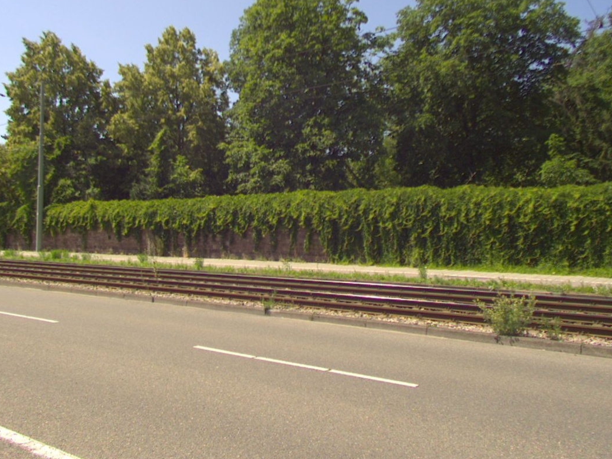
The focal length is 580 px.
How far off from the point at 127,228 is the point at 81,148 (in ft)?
35.2

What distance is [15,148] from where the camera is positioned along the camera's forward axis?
1474 inches

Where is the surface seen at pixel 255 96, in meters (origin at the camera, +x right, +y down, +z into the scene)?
(-2.47, -6.29, 28.20)

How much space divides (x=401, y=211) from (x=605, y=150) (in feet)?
86.0

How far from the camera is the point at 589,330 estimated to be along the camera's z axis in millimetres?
9295

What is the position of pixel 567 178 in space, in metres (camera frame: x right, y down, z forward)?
(9.86, -1.92, 23.37)

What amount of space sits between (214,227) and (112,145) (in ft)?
63.6

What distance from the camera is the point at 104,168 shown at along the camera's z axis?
1518 inches

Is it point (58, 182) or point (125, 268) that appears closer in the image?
point (125, 268)

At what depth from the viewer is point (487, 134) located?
29769 millimetres

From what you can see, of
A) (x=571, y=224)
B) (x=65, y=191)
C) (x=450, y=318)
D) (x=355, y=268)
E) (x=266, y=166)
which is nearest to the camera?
(x=450, y=318)

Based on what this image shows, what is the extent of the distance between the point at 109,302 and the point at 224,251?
1549 centimetres

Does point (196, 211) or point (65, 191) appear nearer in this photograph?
point (196, 211)

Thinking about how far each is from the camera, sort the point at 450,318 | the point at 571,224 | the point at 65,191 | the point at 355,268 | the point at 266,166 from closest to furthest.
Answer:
the point at 450,318 < the point at 571,224 < the point at 355,268 < the point at 266,166 < the point at 65,191

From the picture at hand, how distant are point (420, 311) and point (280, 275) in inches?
349

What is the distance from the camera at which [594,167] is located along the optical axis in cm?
3756

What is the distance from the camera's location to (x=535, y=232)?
19.8m

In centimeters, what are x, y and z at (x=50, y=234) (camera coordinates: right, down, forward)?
(-1592, 33, 3489)

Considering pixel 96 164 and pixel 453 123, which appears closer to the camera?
pixel 453 123

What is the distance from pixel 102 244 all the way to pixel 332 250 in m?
15.3

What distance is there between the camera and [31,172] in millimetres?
36415

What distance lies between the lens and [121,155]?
39013 millimetres

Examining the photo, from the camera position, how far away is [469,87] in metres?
27.6
